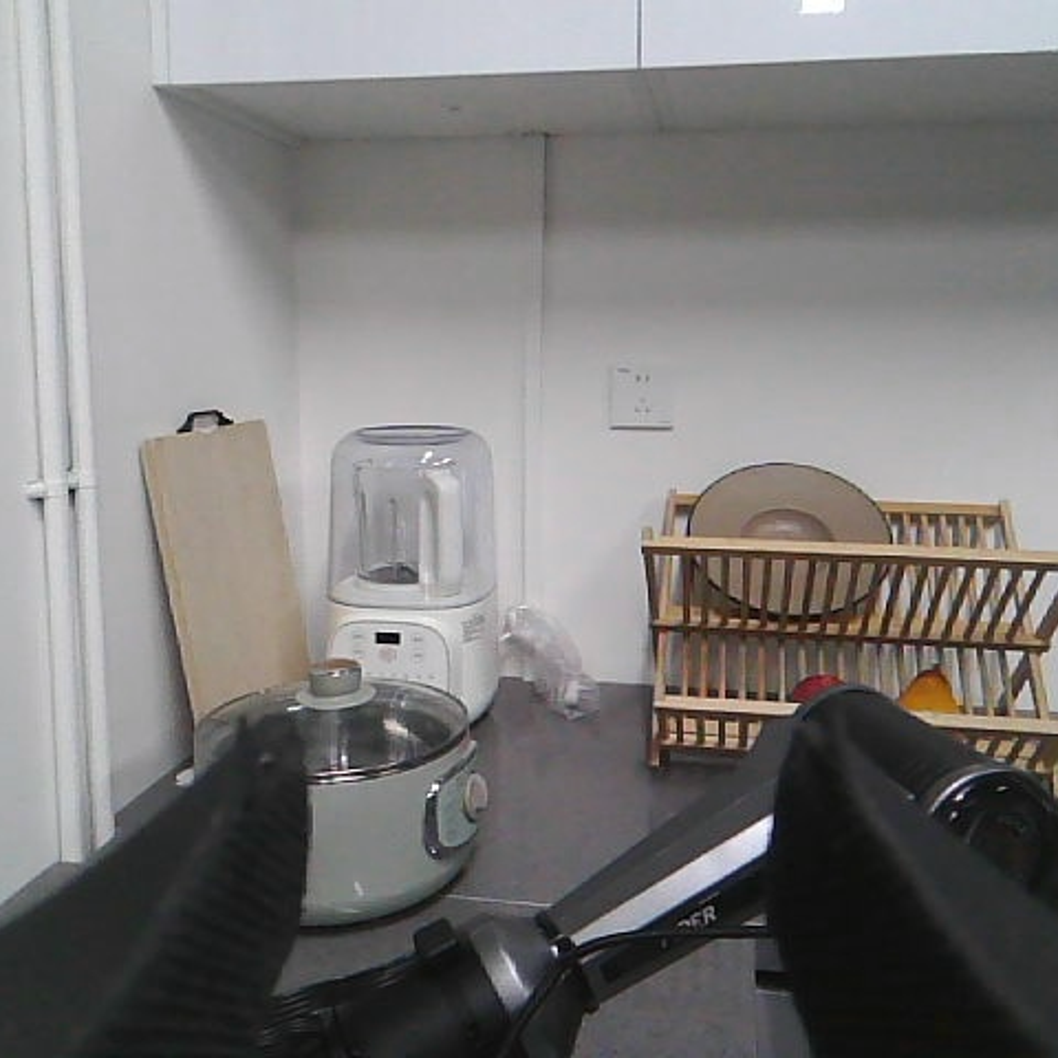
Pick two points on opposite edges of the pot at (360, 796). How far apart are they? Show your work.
Actual span ≈ 22.6 cm
Edge pixels: (292, 685), (437, 890)
Span in the image = √((437 − 292)² + (890 − 685)²) = 251 px
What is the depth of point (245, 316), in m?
1.350
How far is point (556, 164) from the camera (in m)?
1.418
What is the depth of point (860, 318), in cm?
137.3
